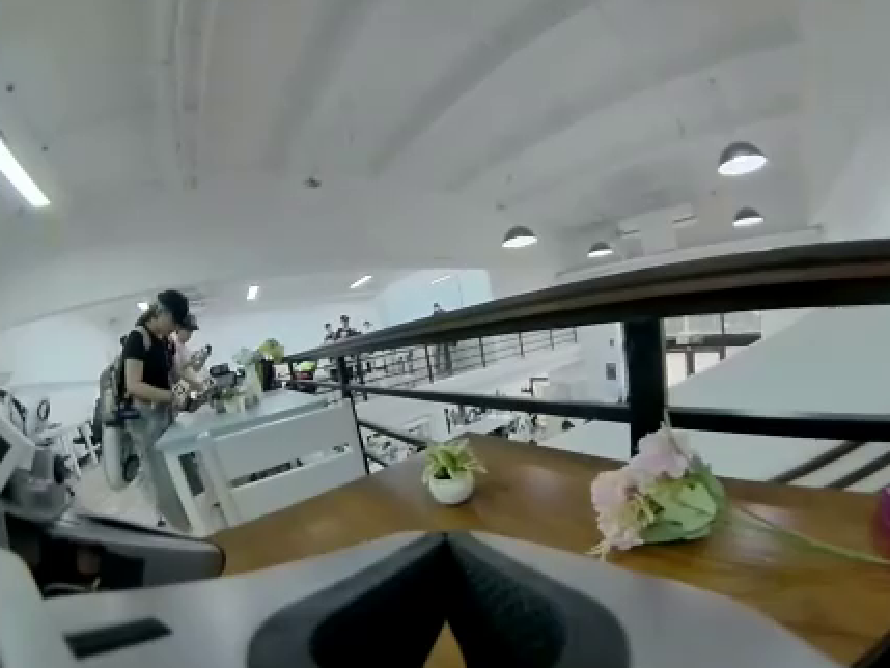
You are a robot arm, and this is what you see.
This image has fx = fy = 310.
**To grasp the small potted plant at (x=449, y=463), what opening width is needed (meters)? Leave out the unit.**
0.076

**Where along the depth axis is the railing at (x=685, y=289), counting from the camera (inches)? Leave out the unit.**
14.4

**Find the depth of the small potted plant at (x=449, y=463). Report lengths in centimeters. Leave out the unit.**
41.0

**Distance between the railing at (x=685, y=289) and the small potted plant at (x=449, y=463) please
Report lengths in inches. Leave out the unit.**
16.2

